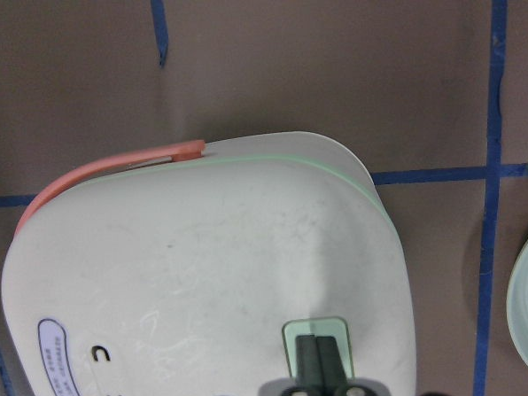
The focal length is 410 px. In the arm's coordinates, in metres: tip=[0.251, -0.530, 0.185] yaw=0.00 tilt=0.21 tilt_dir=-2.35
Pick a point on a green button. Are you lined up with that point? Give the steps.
Green button: at (315, 333)
Spot straight below the gripper: (332, 228)
Error right in the picture ≈ 0.000 m
Error up in the picture ≈ 0.011 m (as if seen from straight overhead; perspective puts the point's pixel below the landing spot)
Picture right, in the arm's axes = (cos(yaw), sin(yaw)) = (cos(0.00), sin(0.00)) = (1.000, 0.000)
Picture up, in the arm's axes = (-sin(yaw), cos(yaw)) = (0.000, 1.000)
Move = error right * picture right + error up * picture up = 0.000 * (1.000, 0.000) + 0.011 * (0.000, 1.000) = (0.000, 0.011) m
New position = tip + move = (0.251, -0.530) + (0.000, 0.011) = (0.251, -0.519) m
Length of the move = sqrt(0.000^2 + 0.011^2) = 0.011 m
Lined up (within 0.02 m)? 0.011 < 0.02, so yes
